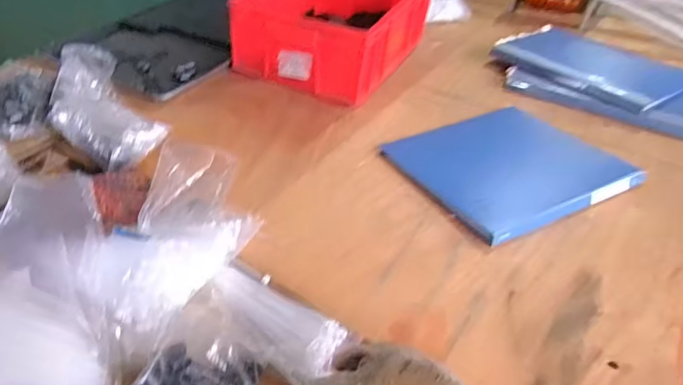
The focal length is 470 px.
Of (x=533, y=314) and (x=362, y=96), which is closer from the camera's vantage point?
(x=533, y=314)

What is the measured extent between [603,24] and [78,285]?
1.487 metres

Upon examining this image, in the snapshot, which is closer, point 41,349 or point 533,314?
point 41,349

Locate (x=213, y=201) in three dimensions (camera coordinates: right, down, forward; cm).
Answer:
(-17.3, 1.2, 60.6)

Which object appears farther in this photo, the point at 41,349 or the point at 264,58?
the point at 264,58

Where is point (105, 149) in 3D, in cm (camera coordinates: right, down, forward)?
(-34.1, -6.2, 62.4)

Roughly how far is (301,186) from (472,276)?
267mm

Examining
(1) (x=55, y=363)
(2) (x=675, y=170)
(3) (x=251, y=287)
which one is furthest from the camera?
(2) (x=675, y=170)

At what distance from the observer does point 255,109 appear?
84.9cm

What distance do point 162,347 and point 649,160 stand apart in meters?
0.812

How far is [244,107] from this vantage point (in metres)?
0.848

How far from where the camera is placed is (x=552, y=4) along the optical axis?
134.9 centimetres

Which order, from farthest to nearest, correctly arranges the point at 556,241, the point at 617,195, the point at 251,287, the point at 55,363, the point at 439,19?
the point at 439,19
the point at 617,195
the point at 556,241
the point at 251,287
the point at 55,363

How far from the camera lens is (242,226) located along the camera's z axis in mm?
603

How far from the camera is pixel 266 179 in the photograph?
710mm

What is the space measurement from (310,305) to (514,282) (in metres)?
0.247

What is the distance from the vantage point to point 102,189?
0.542 meters

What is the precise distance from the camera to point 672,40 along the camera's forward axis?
4.383 feet

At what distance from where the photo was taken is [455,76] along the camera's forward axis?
1049 millimetres

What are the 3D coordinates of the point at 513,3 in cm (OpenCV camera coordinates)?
(46.8, -53.4, 140.8)

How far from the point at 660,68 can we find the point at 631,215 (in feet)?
1.828

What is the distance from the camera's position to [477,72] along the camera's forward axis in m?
1.069

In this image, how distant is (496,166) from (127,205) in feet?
1.848
